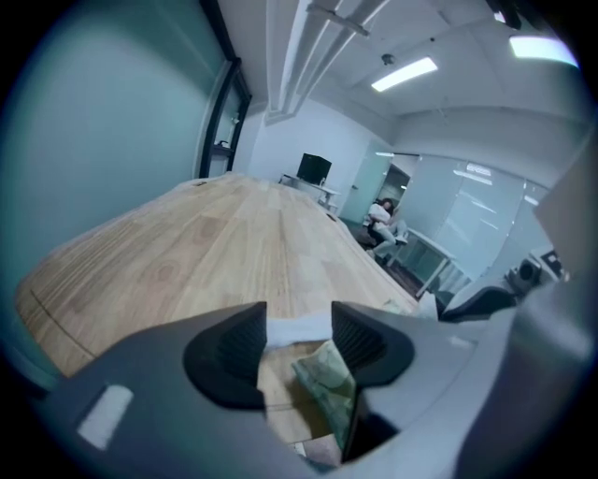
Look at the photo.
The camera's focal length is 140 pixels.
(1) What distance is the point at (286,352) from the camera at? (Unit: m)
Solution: approx. 0.130 meters
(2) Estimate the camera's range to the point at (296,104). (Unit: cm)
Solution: approx. 237.5 centimeters
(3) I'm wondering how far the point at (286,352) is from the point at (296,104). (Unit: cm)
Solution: approx. 367.5 centimeters
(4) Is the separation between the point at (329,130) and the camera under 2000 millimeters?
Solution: no
